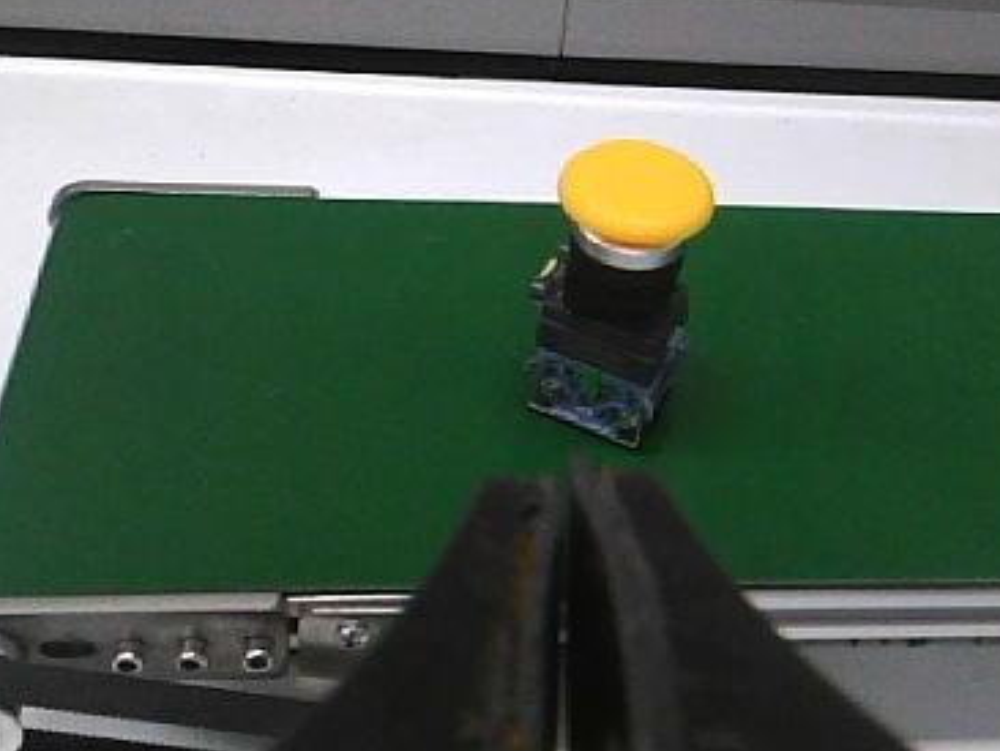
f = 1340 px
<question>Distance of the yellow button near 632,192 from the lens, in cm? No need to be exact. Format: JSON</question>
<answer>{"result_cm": 32}</answer>
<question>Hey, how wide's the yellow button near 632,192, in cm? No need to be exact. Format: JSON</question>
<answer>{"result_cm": 4}</answer>
